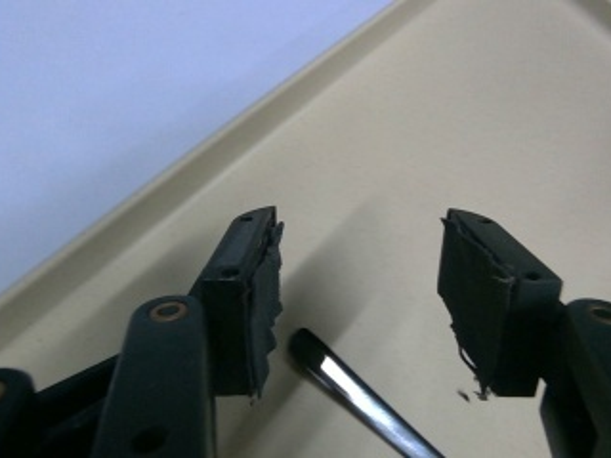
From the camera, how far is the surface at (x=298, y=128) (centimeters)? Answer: approximately 15.5 centimeters
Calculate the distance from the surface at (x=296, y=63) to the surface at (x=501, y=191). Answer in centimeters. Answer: approximately 9.9 centimeters
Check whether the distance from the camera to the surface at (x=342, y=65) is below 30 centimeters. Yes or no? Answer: yes
